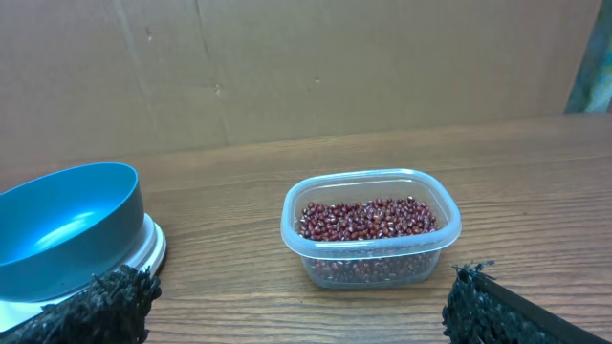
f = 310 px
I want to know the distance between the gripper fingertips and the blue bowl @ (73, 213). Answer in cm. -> ~39.1 centimeters.
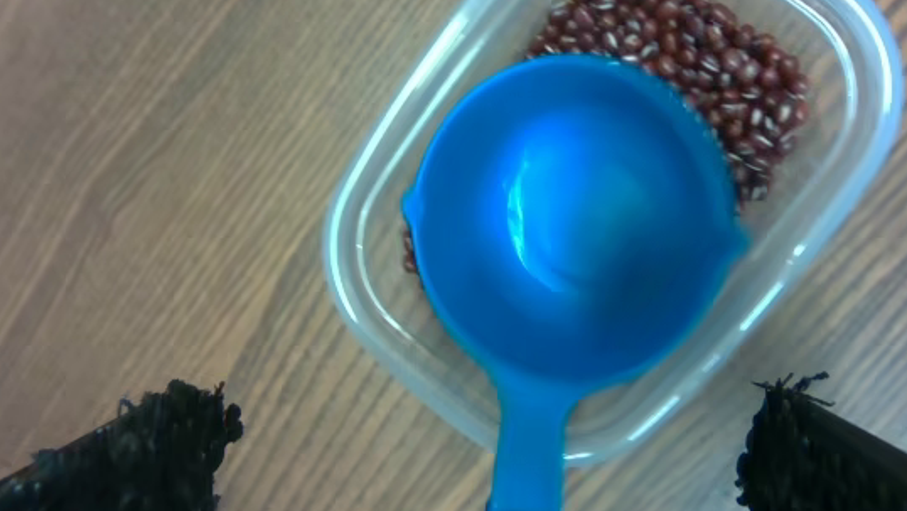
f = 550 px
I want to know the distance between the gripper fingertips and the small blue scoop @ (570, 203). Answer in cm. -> ~8.7 centimeters.
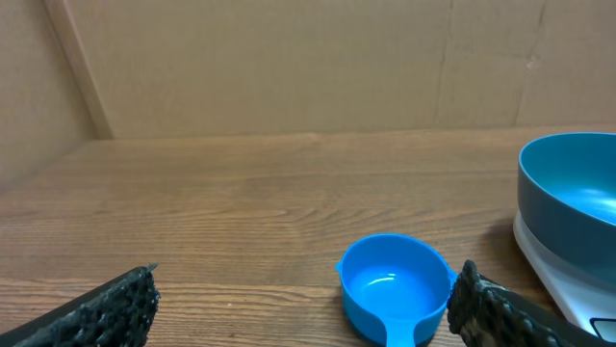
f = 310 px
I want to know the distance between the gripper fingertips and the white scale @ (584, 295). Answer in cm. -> ~27.3 centimeters.
